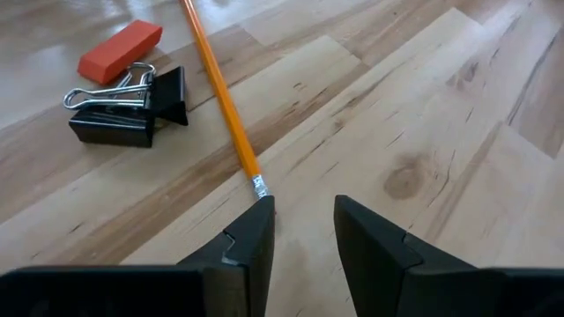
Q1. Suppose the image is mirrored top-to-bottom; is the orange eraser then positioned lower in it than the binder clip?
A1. yes

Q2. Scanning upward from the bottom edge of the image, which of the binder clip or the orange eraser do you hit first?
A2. the binder clip

